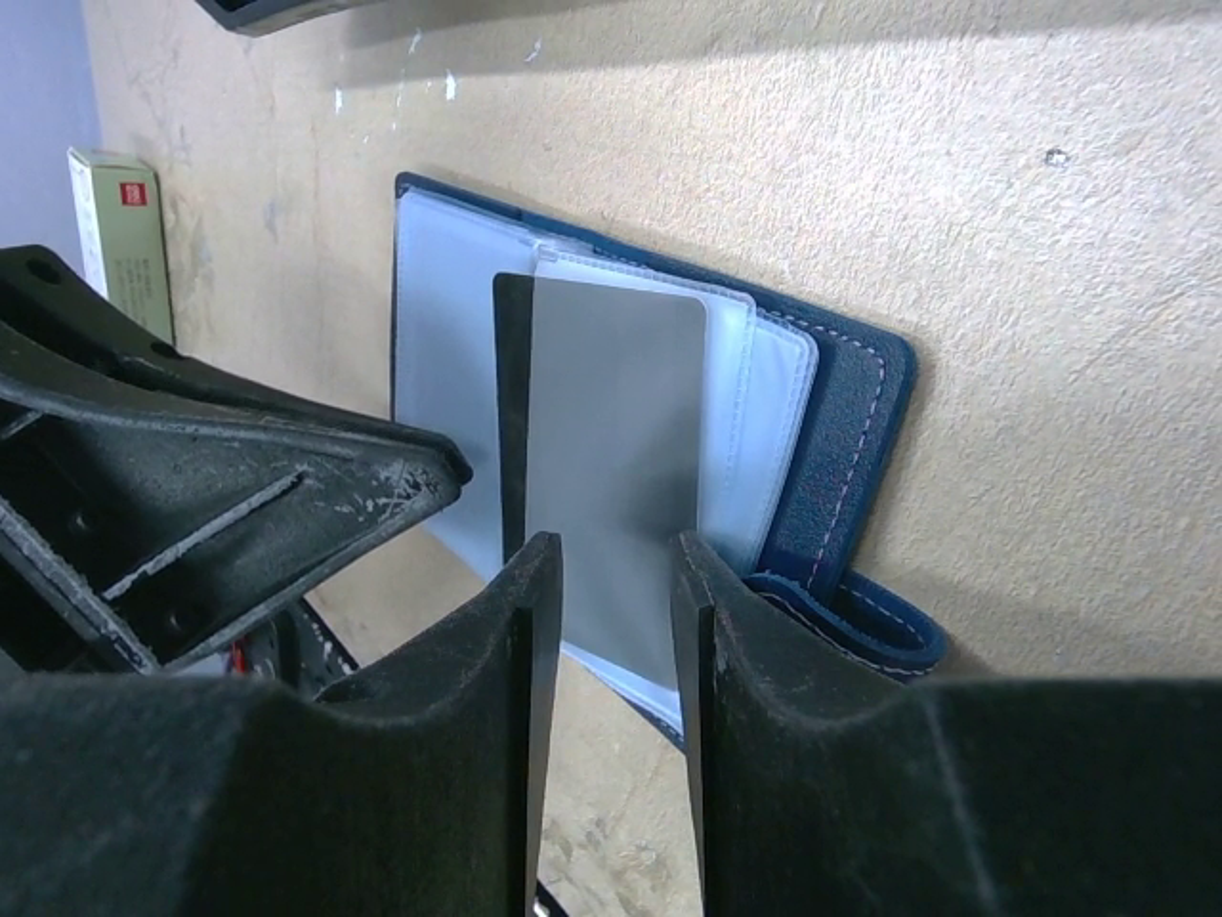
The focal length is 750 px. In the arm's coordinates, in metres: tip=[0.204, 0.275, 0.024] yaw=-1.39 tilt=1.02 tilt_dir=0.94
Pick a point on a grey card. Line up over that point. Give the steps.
Grey card: at (617, 354)
Where the gripper would land: (650, 538)
Gap right in the picture ≈ -0.005 m
Gap up in the picture ≈ 0.038 m
Picture right, in the arm's axes = (cos(yaw), sin(yaw)) = (cos(-1.39), sin(-1.39)) = (0.180, -0.984)
Picture up, in the arm's axes = (-sin(yaw), cos(yaw)) = (0.984, 0.180)
Move = gap right · picture right + gap up · picture up = -0.005 · (0.180, -0.984) + 0.038 · (0.984, 0.180) = (0.036, 0.012) m
New position = tip + move = (0.204, 0.275) + (0.036, 0.012) = (0.240, 0.287) m
Distance to move = √(0.036² + 0.012²) = 0.038 m
Lined up before moving (within 0.02 m)? 0.038 ≥ 0.02, so no
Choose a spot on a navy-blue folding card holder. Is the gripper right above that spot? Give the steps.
Navy-blue folding card holder: at (867, 363)
Where the gripper would land: (650, 538)
Gap right in the picture ≈ 0.046 m
Gap up in the picture ≈ 0.038 m
Picture right, in the arm's axes = (cos(yaw), sin(yaw)) = (cos(-1.39), sin(-1.39)) = (0.180, -0.984)
Picture up, in the arm's axes = (-sin(yaw), cos(yaw)) = (0.984, 0.180)
Move = gap right · picture right + gap up · picture up = 0.046 · (0.180, -0.984) + 0.038 · (0.984, 0.180) = (0.046, -0.038) m
New position = tip + move = (0.204, 0.275) + (0.046, -0.038) = (0.250, 0.237) m
Distance to move = √(0.046² + (-0.038)²) = 0.060 m
Lined up (within 0.02 m)? 0.060 ≥ 0.02, so no
